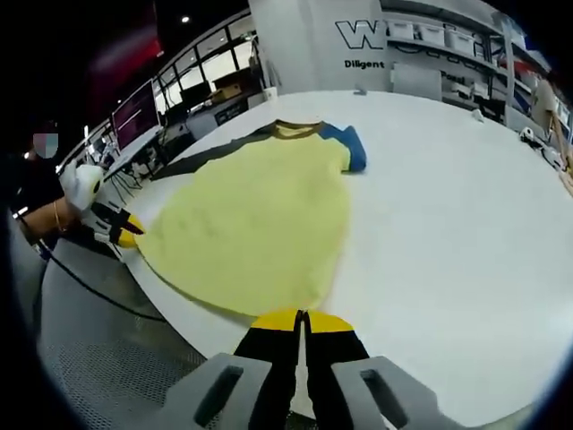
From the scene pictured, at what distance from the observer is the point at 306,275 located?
0.177 metres

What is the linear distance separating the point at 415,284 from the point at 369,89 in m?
2.830

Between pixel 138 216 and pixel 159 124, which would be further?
pixel 159 124

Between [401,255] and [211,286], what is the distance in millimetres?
208

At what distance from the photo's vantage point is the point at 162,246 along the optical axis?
0.821 feet

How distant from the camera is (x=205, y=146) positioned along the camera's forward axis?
0.571 m

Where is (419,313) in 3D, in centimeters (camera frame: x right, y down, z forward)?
(11.0, 8.0, 12.9)

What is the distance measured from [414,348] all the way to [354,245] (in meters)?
0.124

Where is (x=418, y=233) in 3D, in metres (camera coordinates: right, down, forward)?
(0.141, 0.011, 0.184)

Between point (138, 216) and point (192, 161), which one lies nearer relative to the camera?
point (138, 216)

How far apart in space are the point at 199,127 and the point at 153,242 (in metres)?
2.460

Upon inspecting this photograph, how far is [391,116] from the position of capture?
0.454 meters

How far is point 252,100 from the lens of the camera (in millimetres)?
2215

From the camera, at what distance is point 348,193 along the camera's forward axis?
0.250 metres

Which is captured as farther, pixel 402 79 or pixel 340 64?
pixel 340 64

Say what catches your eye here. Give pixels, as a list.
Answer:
- white table (466, 224)

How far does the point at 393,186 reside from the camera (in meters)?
0.244

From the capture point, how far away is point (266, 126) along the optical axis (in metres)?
0.461
